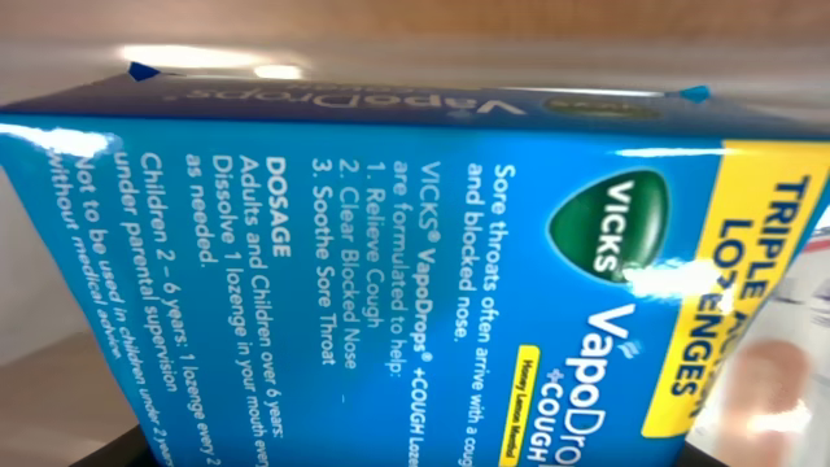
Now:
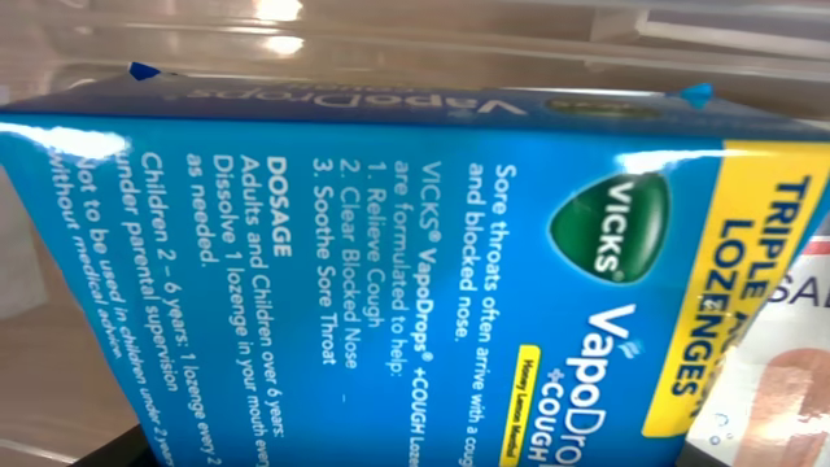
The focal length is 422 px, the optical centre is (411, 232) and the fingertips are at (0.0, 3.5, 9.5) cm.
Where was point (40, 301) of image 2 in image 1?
[66, 335]
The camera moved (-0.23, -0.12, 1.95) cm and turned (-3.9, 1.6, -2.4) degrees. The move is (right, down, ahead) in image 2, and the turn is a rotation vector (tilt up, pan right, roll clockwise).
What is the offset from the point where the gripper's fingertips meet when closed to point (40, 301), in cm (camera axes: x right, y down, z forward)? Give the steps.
In image 1: (66, 335)
Lens distortion: small
Without the rotation = (66, 335) rotated by (3.9, -1.6, 2.4) degrees = (47, 292)
Disparity in y = 292 - 301 = -9 px, too small to triangulate
Depth: about 19.8 cm
Right of the camera: about -17.6 cm
Down from the camera: about 3.3 cm
From the fingertips = (right, down, depth) - fingertips = (-17.6, 3.3, 19.8) - (0.0, 3.5, 9.5) = (-17.6, -0.2, 10.3) cm
Between the fingers? no
